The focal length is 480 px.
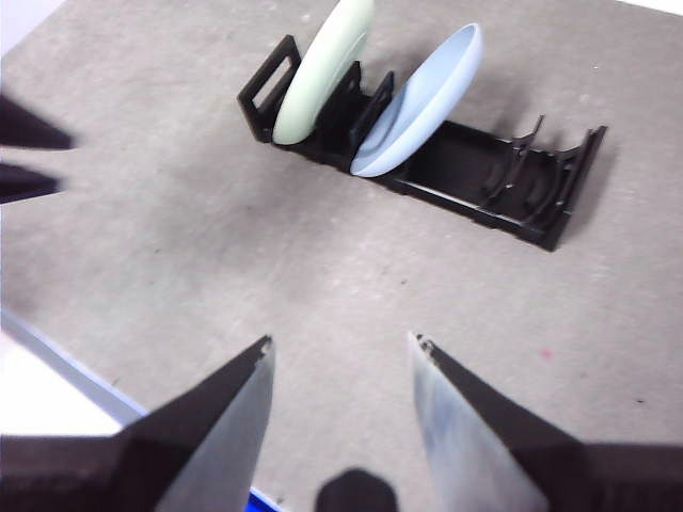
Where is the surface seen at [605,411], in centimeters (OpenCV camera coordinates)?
(23.7, 14.5, 44.8)

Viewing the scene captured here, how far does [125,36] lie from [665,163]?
79.4 centimetres

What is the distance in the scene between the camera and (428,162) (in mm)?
591

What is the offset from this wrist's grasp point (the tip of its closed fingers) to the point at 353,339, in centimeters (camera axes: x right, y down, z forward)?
(0.3, 6.1, 38.5)

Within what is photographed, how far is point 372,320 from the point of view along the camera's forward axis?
515 mm

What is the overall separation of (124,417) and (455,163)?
0.465 m

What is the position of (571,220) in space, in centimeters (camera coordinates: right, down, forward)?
(24.7, -3.8, 53.9)

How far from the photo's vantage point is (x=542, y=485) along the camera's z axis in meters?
0.067

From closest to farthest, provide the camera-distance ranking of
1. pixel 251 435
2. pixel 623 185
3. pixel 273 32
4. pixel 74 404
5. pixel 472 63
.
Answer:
pixel 251 435
pixel 472 63
pixel 74 404
pixel 623 185
pixel 273 32

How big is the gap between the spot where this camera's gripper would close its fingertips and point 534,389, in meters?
0.396

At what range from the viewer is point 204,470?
79mm

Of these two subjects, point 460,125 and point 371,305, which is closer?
point 371,305

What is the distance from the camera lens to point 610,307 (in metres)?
0.490

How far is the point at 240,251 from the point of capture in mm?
572

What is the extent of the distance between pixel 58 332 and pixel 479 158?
0.533m

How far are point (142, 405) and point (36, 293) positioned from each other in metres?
0.208

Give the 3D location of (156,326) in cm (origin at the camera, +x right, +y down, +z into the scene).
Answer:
(-21.7, 8.1, 54.1)

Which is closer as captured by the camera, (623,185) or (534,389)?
(534,389)

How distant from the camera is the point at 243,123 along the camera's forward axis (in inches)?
26.19

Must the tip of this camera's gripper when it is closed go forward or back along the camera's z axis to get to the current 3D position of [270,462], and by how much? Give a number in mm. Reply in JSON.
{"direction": "forward", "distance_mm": 341}

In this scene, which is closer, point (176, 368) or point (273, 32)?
point (176, 368)

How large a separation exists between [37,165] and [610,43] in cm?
79.9

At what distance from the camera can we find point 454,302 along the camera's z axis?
1.683 ft

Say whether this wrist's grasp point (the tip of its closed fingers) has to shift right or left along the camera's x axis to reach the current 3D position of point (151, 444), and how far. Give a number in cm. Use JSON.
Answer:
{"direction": "left", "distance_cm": 2.6}

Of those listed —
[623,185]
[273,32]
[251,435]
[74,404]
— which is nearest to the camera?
[251,435]

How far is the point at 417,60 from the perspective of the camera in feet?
2.229

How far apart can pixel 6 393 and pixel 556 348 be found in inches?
23.05
